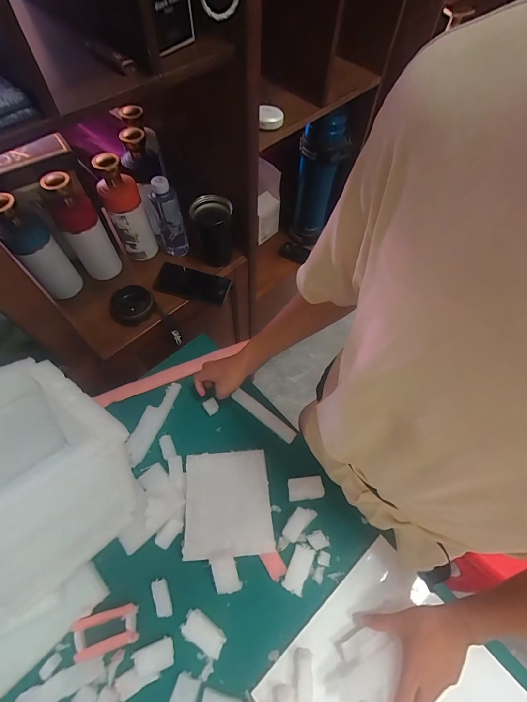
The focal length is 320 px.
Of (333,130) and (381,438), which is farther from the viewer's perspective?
(333,130)

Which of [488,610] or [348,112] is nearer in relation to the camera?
[488,610]

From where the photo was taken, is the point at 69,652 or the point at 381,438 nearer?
the point at 381,438

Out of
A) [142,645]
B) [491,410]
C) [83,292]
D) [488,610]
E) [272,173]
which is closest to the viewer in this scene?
[491,410]

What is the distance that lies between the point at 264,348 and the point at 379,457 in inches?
9.82

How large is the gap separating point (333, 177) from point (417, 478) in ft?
2.834

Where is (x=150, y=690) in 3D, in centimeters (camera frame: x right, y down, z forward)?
(-16.3, 49.3, 47.0)

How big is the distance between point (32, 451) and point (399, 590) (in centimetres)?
64.2

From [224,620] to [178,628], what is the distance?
70 millimetres

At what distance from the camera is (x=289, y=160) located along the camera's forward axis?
0.929 m

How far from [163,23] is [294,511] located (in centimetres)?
74.9

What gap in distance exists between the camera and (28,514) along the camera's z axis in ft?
1.169

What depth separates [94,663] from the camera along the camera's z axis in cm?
47.9

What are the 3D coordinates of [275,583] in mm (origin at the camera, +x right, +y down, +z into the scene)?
(20, 385, 538)

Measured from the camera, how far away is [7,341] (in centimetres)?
58.2

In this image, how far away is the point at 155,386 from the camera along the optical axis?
2.251 feet

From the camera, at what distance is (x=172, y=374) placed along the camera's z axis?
699 millimetres

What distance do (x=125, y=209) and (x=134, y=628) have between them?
727 millimetres

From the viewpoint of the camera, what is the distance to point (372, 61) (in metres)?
0.686

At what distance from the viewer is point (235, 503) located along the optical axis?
56.6 cm

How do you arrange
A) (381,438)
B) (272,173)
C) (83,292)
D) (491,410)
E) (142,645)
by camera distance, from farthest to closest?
1. (272,173)
2. (83,292)
3. (142,645)
4. (381,438)
5. (491,410)

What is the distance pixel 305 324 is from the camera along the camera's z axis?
0.513 metres

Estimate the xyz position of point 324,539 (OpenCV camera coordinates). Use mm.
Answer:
(104, 320, 551)
